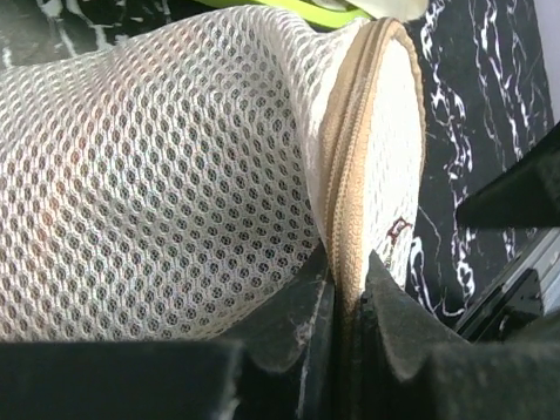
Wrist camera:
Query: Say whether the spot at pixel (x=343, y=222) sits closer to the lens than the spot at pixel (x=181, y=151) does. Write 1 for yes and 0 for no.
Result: 1
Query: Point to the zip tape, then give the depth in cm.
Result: (x=350, y=140), 11.9 cm
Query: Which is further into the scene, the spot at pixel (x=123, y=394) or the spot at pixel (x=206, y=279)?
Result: The spot at pixel (x=206, y=279).
